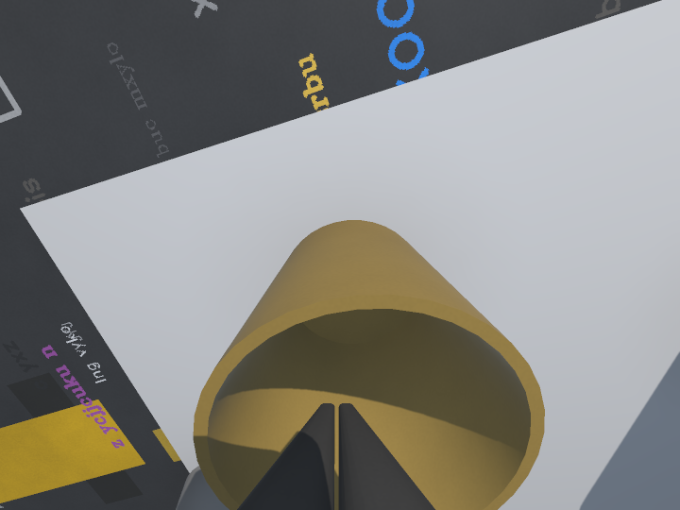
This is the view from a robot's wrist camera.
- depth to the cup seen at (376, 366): 15.6 cm
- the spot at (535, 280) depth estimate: 16.2 cm
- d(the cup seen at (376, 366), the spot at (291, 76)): 10.4 cm
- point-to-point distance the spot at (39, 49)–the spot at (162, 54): 3.7 cm
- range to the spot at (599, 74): 13.3 cm
